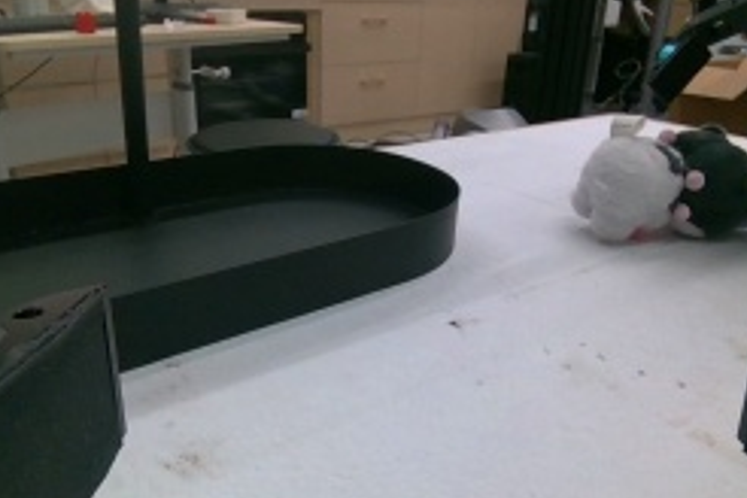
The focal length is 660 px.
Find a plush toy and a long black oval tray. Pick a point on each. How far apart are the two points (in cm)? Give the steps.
Plush toy: pixel (678, 180), depth ≈ 34.8 cm
Long black oval tray: pixel (229, 241), depth ≈ 35.0 cm
Offset in the image plane ≈ 24.0 cm
Depth offset = 35.0 - 34.8 = 0.2 cm
Straight-line distance = √(offset in the image plane² + depth offset²) = √(24.0² + 0.2²) = 24.0 cm
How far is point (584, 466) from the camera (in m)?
0.199
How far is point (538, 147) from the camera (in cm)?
57.0
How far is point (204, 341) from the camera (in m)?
0.253
